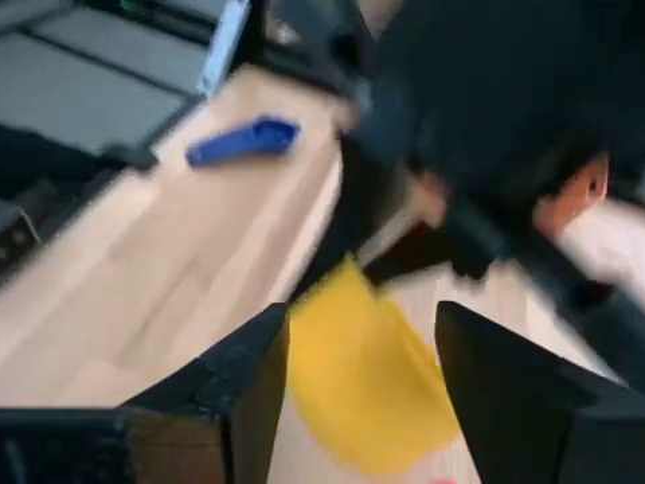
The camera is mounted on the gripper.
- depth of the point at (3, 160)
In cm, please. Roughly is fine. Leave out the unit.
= 52
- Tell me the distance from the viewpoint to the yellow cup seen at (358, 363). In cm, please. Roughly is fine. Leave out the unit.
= 13
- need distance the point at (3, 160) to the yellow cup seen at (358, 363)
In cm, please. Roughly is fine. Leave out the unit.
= 58
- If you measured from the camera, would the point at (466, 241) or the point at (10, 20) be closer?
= point at (466, 241)
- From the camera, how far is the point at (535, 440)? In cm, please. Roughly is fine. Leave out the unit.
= 7
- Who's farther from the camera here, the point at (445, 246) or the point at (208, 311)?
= point at (208, 311)
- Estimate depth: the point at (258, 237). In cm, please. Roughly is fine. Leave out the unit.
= 41
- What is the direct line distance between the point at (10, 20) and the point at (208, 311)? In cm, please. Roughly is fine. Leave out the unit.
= 259
